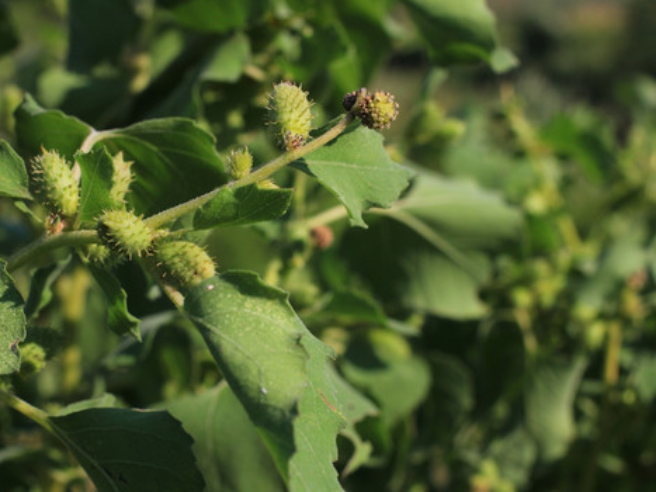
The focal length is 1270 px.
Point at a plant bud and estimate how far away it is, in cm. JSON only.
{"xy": [181, 263], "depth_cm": 32.9}
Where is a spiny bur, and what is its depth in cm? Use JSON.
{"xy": [55, 183], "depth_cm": 33.7}
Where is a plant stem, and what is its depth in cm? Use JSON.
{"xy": [252, 176], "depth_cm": 33.1}
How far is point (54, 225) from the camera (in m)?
0.341
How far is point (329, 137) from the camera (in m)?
0.330
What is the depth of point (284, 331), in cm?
31.1
